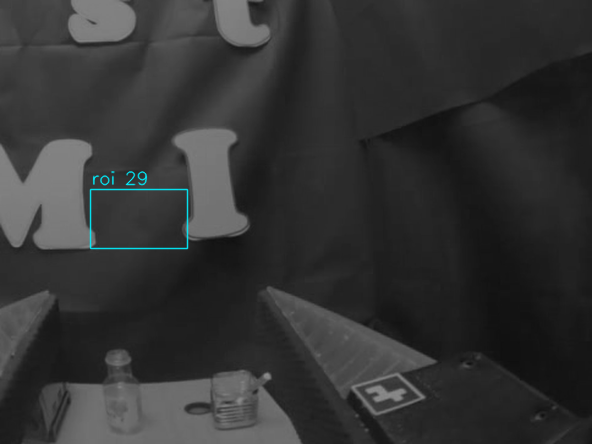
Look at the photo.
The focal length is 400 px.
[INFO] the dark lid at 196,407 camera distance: 69.7 centimeters
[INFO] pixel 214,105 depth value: 94.9 centimeters
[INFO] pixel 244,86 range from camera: 97.5 centimeters
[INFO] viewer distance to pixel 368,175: 108.1 centimeters
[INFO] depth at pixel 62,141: 79.3 centimeters
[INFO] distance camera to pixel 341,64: 107.2 centimeters
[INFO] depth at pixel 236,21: 97.9 centimeters
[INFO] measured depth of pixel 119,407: 54.5 centimeters
